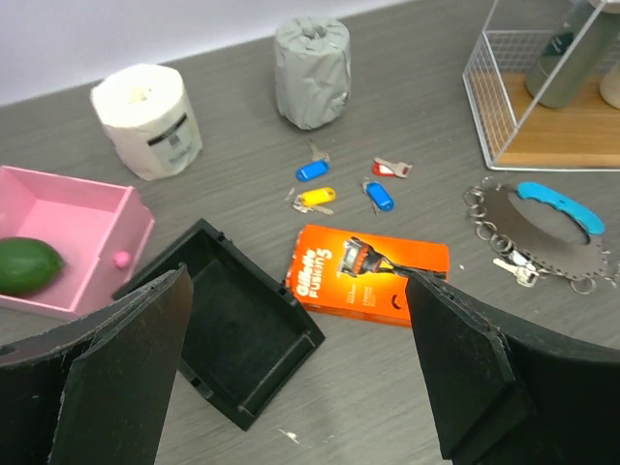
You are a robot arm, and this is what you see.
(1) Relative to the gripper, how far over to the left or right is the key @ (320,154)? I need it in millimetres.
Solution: 20 millimetres right, approximately.
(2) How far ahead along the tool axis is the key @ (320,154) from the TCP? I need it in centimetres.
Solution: About 35.7 centimetres, forward only.
